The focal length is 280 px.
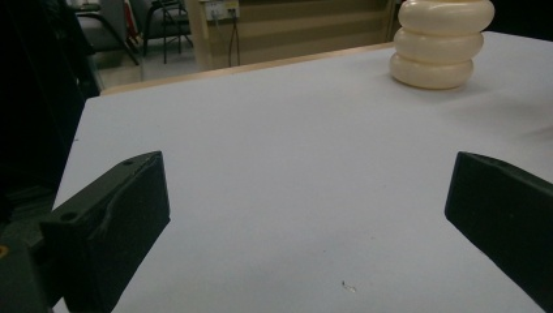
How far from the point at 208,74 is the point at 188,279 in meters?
0.425

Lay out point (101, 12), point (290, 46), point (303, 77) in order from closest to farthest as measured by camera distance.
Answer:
point (303, 77)
point (290, 46)
point (101, 12)

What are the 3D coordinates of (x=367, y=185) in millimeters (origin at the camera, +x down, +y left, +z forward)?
(22, -69, 215)

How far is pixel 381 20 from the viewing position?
70.79 inches

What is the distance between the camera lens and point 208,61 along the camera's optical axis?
164.2cm

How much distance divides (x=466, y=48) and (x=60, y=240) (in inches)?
16.20

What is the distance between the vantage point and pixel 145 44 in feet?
11.225

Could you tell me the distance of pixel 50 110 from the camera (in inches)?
41.48

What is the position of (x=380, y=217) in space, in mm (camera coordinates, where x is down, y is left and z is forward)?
(40, -69, 188)

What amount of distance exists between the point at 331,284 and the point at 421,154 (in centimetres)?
15.5

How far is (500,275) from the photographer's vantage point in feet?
0.493

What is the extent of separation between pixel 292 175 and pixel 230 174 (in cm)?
5.1

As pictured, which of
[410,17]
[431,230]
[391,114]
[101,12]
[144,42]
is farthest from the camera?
[144,42]

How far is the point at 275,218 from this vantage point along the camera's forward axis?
19.0 cm

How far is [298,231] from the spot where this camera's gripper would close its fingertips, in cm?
8.2

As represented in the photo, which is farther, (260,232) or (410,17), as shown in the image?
(410,17)

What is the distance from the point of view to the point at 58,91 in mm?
1089

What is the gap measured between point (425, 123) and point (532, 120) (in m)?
0.110

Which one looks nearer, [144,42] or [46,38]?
[46,38]

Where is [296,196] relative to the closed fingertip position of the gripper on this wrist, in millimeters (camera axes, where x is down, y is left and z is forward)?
(27, -5, 96)

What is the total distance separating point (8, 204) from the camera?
119.1cm

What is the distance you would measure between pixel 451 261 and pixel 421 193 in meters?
0.057

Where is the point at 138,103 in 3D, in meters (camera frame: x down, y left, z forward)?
(-0.068, 0.177, 0.363)

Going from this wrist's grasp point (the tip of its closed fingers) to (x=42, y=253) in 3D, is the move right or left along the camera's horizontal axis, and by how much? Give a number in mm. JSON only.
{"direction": "left", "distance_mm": 58}

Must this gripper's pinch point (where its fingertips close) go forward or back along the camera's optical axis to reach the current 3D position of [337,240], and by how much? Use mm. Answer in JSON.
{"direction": "forward", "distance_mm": 62}

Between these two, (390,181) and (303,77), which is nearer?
(390,181)

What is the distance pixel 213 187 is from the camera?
0.219 m
